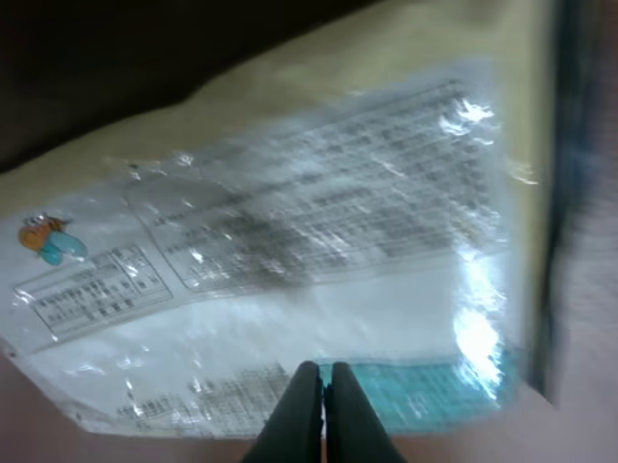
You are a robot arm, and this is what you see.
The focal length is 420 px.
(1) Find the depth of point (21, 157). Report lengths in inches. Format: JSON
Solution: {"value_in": 5.8}
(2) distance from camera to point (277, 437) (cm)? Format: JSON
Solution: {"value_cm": 6.1}
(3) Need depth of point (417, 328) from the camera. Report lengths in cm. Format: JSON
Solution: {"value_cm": 13.9}
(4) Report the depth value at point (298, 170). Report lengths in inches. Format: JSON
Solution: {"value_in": 4.3}
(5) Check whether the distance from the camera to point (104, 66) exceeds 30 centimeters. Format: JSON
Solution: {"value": false}
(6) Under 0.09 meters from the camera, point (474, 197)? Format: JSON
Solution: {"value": false}
